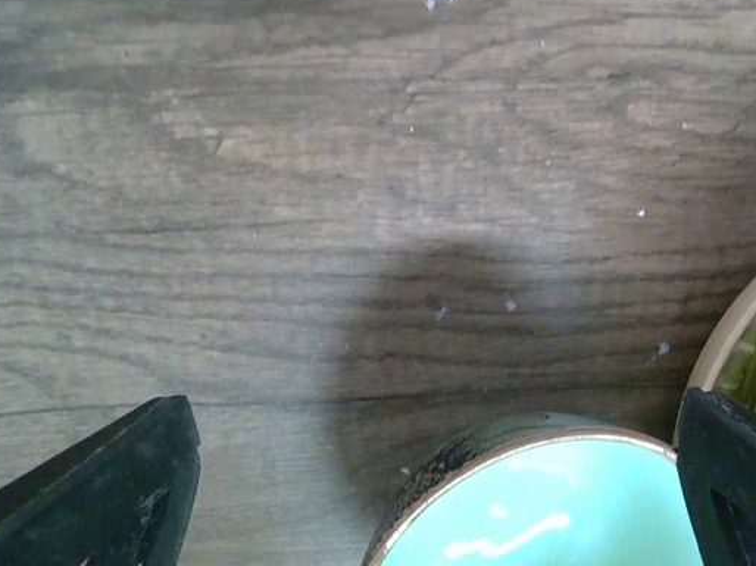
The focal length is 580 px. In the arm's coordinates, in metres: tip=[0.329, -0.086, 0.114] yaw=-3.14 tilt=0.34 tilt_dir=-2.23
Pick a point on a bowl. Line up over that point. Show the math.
Bowl: pixel (537, 488)
Where the gripper would land: (371, 271)
Gap right in the image ≈ 0.051 m
Gap up in the image ≈ -0.072 m
Image right, in the arm's axes = (cos(yaw), sin(yaw)) = (cos(-3.14), sin(-3.14)) = (-1.000, -0.002)
Image up, in the arm's axes = (-sin(yaw), cos(yaw)) = (0.002, -1.000)
Move = gap right · image right + gap up · image up = 0.051 · (-1.000, -0.002) + (-0.072) · (0.002, -1.000) = (-0.051, 0.072) m
Target = tip + move = (0.329, -0.086) + (-0.051, 0.072) = (0.278, -0.014) m
Distance to move = √((-0.051)² + 0.072²) = 0.088 m
Lined up already (within 0.02 m)? 0.088 ≥ 0.02, so no
